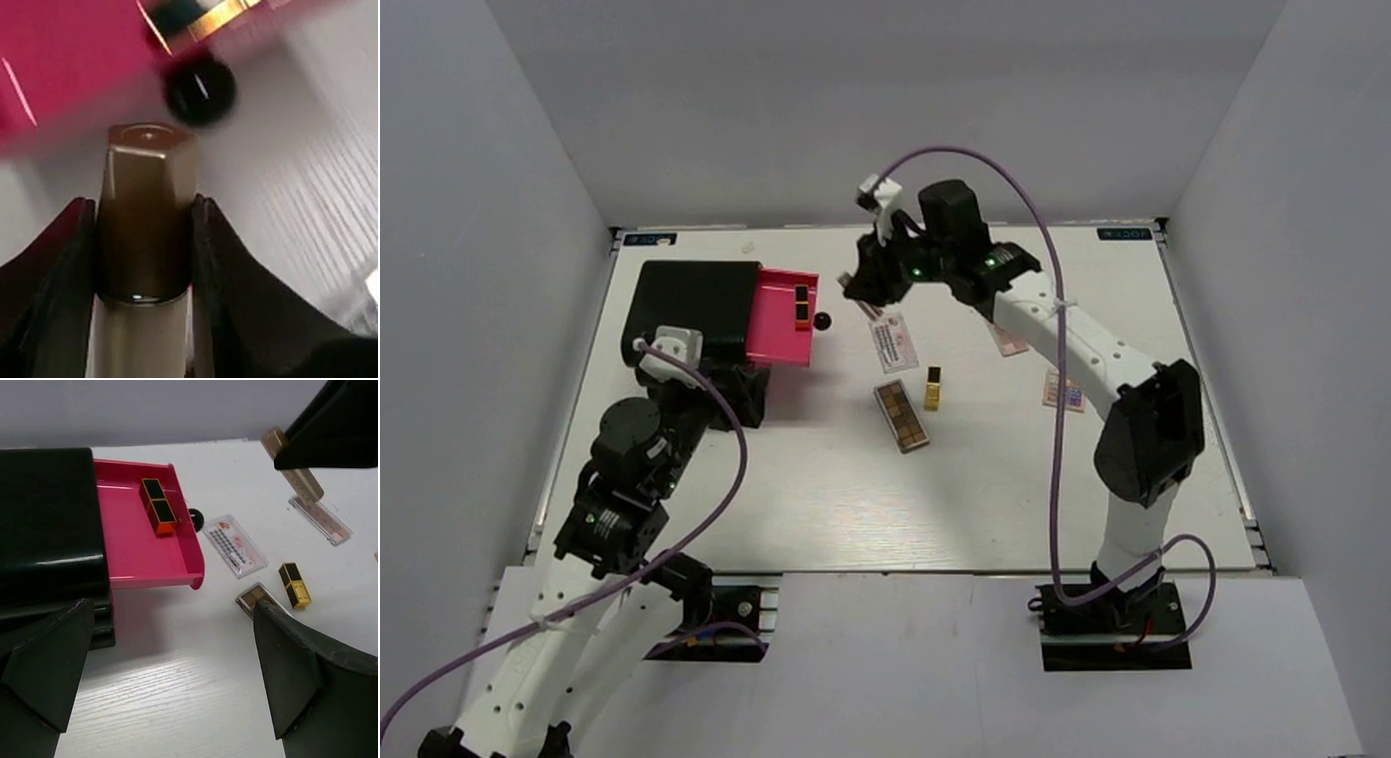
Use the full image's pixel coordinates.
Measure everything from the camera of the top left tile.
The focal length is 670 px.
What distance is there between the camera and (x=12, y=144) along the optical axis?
0.270m

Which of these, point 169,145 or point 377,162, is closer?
point 169,145

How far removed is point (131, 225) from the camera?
13.3 cm

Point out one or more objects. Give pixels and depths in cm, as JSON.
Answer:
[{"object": "rose-beige lipstick tube", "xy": [140, 317], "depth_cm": 14.0}, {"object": "open pink drawer", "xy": [55, 19], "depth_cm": 28.4}]

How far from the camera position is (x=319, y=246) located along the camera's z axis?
378 millimetres

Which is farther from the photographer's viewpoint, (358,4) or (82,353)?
(358,4)

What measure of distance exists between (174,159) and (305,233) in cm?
26.3

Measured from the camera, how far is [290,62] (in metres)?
0.399

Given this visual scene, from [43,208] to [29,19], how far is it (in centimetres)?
15.2

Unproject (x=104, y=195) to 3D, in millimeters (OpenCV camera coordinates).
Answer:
(-17, 1, 134)

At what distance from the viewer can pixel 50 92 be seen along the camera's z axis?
0.923 ft

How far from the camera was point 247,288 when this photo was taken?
95 mm

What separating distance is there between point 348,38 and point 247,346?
352mm

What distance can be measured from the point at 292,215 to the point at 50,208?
14.5 centimetres

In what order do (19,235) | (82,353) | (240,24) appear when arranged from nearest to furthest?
(82,353) → (240,24) → (19,235)

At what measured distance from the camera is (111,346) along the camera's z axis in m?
0.144

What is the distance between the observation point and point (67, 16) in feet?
0.930

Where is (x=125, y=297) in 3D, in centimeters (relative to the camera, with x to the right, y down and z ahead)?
(-1.3, 2.2, 13.8)
